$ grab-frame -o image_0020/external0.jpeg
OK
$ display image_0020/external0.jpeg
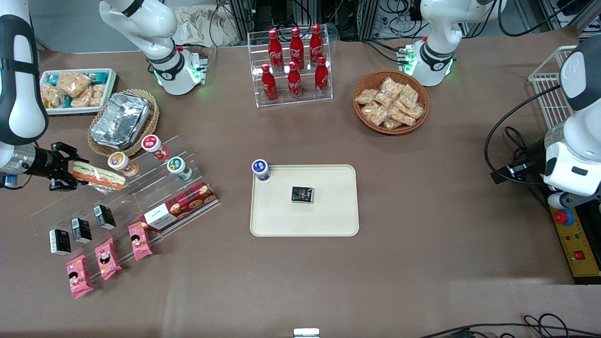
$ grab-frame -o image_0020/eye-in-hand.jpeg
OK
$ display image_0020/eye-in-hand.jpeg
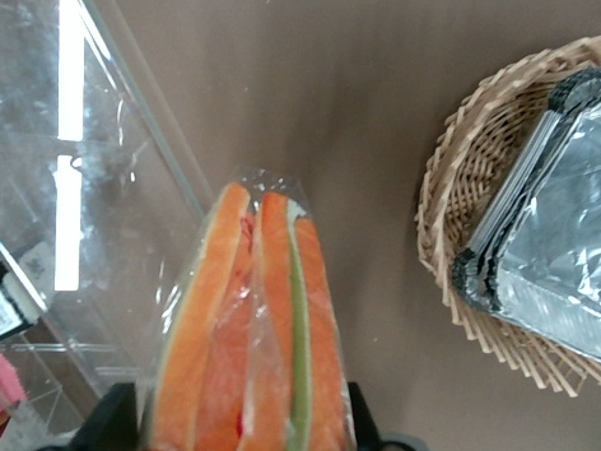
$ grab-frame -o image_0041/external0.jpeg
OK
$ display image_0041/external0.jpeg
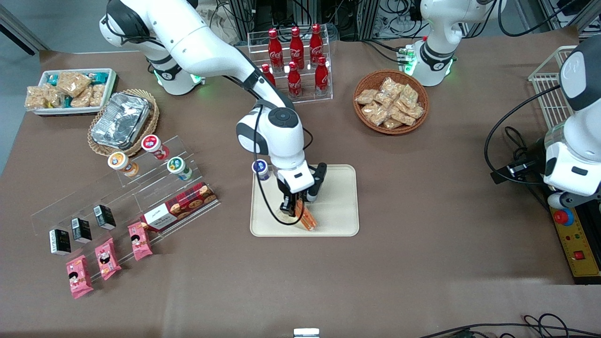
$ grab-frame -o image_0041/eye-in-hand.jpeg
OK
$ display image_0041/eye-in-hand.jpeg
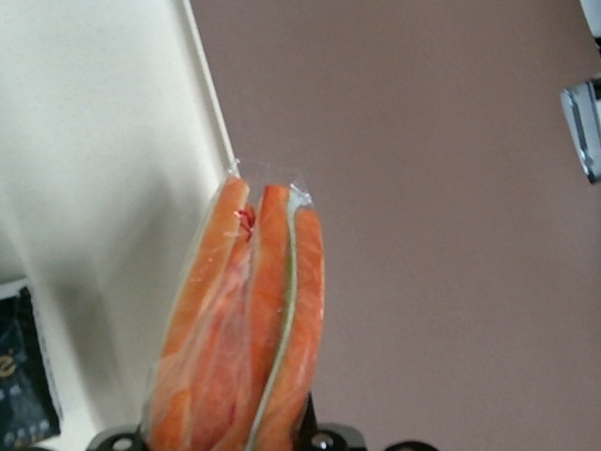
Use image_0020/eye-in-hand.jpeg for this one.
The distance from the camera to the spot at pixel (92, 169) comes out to 29.7 centimeters.
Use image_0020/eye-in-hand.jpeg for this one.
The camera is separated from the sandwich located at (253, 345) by 13.3 centimeters.
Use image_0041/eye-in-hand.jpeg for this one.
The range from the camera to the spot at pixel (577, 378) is 40.7 centimeters.
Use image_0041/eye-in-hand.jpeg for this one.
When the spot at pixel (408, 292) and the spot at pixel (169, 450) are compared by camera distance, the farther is the spot at pixel (408, 292).
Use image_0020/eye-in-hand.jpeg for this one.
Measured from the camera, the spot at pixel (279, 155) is 34.4 centimeters away.
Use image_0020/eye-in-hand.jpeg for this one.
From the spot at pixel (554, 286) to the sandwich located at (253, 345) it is 29.5 centimeters.
